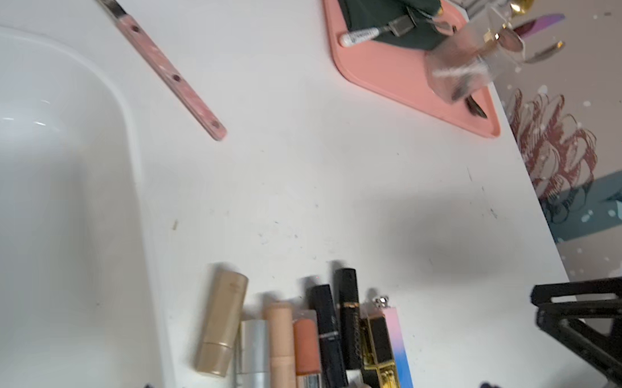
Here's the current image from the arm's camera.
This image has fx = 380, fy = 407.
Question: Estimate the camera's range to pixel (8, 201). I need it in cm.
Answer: About 22.4 cm

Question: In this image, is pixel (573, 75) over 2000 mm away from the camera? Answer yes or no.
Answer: No

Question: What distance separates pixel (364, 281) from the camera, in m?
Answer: About 0.375 m

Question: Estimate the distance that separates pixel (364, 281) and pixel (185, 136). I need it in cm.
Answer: About 20.7 cm

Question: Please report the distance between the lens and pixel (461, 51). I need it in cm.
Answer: About 56.2 cm

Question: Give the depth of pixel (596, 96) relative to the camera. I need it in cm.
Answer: About 69.4 cm

